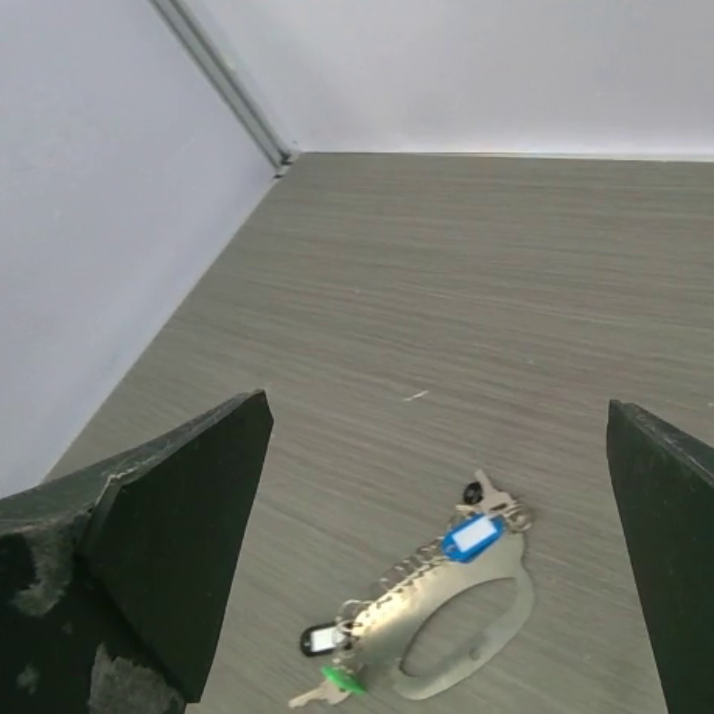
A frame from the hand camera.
Suppose something hits the blue tag at (476, 534) on the side opposite the silver key at (316, 691). Does the blue tag at (476, 534) move right or left in the image?
left
Suppose the blue tag at (476, 534) slid a tiny bit right within the picture. Would its on-screen distance from the silver key at (316, 691) grow?
yes
